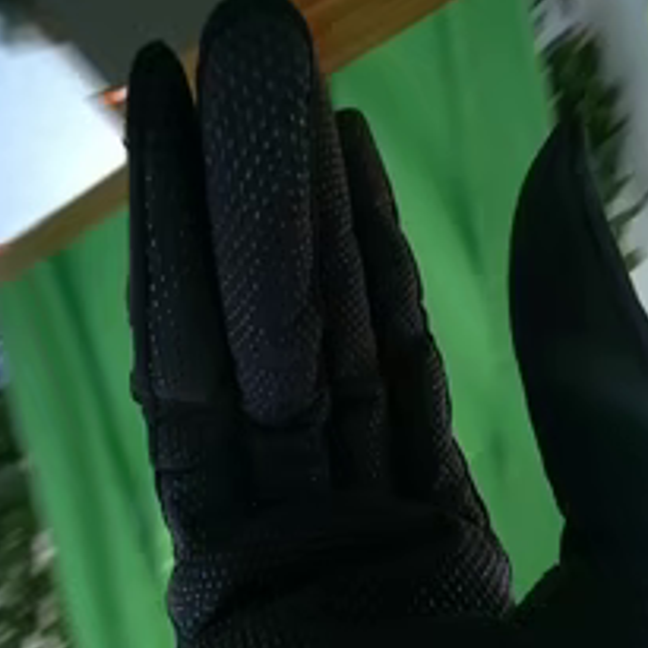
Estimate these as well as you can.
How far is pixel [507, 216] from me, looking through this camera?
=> ~119 centimetres.
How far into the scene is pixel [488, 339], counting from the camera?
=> ~121 centimetres.
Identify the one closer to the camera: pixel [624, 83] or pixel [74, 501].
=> Pixel [74, 501].
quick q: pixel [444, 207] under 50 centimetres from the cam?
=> No.
